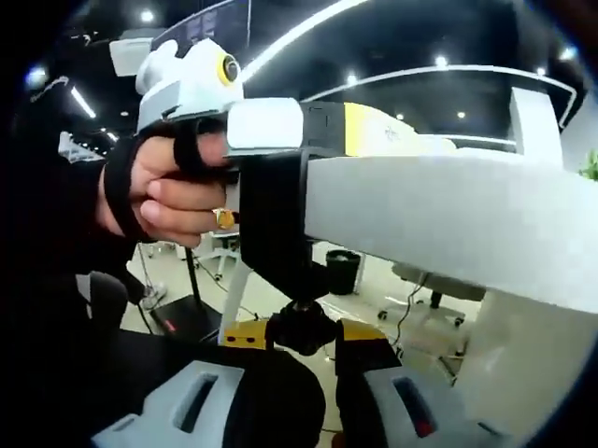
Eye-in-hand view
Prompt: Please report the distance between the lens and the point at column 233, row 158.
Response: 3 inches

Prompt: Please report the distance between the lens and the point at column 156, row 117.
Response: 3 inches

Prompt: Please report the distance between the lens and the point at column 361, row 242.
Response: 2 inches

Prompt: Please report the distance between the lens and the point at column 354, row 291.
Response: 57 inches

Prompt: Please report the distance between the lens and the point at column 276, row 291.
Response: 55 inches

